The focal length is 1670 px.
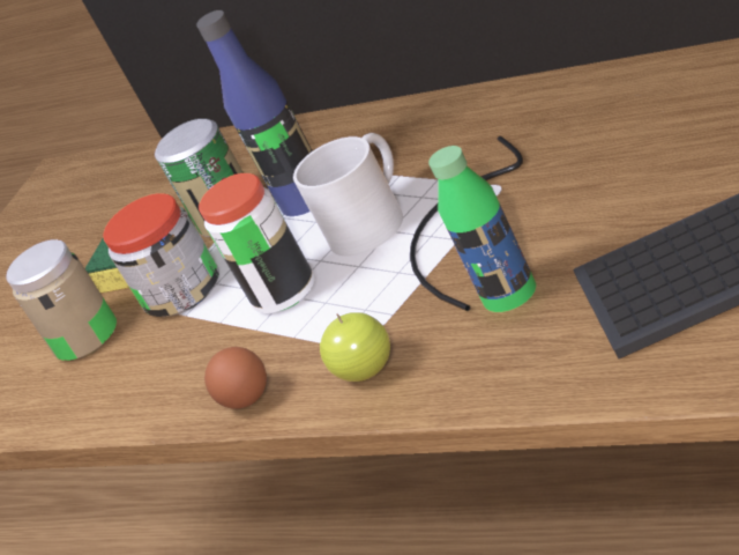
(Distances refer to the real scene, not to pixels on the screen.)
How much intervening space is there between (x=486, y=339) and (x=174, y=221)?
0.381 meters

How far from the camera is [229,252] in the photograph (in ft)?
5.227

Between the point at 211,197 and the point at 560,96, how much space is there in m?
0.393

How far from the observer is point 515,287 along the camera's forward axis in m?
1.471

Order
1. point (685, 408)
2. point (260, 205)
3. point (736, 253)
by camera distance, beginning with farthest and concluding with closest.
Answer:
point (260, 205) > point (736, 253) > point (685, 408)

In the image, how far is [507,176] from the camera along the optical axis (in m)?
1.660

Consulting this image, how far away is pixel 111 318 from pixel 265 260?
22.4cm

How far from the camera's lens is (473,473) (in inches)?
93.11

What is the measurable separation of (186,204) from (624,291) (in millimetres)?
565

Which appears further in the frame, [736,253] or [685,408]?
[736,253]

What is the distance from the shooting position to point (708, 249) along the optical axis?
140.5 centimetres

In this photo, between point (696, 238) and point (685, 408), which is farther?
point (696, 238)

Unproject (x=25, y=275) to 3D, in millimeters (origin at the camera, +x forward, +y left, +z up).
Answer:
(1674, 345, 2)

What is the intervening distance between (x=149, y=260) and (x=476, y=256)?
1.245ft

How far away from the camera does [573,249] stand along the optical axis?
1516 millimetres

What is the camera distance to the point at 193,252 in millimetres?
1690

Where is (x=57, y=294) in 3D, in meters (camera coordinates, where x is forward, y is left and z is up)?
(1.674, 0.314, -0.017)

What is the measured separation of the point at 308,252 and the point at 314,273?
42 millimetres

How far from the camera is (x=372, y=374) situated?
4.826 ft

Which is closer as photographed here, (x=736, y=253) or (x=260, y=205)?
(x=736, y=253)

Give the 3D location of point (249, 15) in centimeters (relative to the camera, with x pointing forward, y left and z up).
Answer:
(219.1, 15.7, 34.3)

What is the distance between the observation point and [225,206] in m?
1.571

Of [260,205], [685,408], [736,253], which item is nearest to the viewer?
[685,408]
